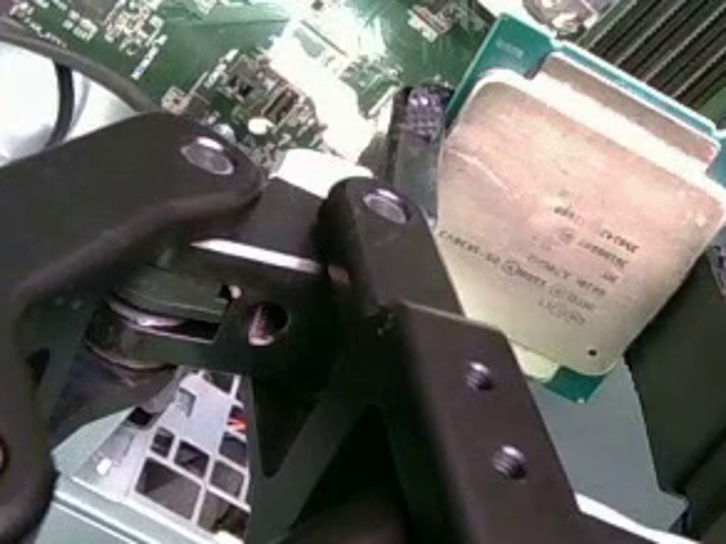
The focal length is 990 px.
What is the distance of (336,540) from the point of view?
2.96 inches

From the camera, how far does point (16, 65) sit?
1.045 feet

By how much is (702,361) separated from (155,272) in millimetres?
77

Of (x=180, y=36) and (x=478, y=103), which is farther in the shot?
(x=180, y=36)

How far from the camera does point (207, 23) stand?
0.290m

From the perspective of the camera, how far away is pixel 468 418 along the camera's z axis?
8.2 centimetres

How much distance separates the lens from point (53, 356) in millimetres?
93

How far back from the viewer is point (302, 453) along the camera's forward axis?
4.06 inches

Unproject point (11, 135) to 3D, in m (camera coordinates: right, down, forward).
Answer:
(-0.112, -0.044, 0.332)

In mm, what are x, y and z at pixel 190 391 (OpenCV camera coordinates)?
(-56, 39, 336)

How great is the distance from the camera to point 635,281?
0.147 m

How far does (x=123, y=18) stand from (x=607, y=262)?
0.194m

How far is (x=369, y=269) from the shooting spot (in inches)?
4.00

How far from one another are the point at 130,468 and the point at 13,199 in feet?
0.728

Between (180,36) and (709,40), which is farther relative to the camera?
(180,36)

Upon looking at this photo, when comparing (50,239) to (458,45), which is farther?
(458,45)

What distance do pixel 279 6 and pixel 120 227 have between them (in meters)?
0.204

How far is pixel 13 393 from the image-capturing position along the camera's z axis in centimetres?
7.2

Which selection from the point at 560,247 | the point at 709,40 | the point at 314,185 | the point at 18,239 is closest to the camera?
the point at 18,239

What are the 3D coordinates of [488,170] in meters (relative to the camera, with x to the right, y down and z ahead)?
(0.018, -0.015, 0.140)

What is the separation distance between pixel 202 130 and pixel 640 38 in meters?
0.195

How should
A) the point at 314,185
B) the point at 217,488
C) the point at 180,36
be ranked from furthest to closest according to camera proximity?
the point at 217,488 > the point at 180,36 > the point at 314,185
